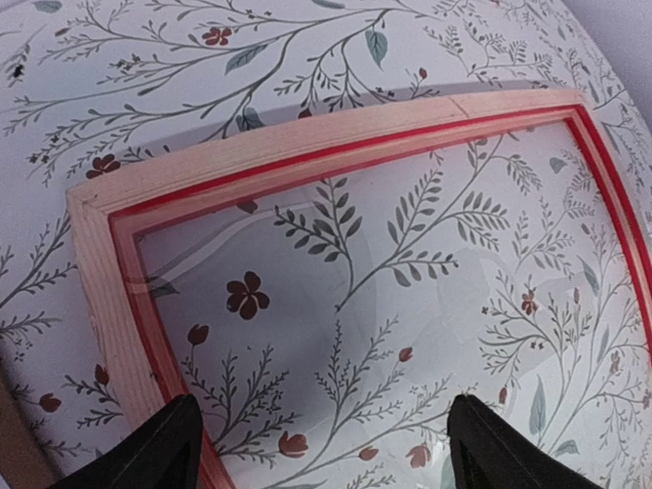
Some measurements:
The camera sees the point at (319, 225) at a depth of 14.2 cm.
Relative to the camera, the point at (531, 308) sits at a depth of 16.2 cm.
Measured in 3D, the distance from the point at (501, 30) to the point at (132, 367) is 33.1 cm.
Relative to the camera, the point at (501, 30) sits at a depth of 22.8 cm.
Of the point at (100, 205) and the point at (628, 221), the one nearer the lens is the point at (100, 205).
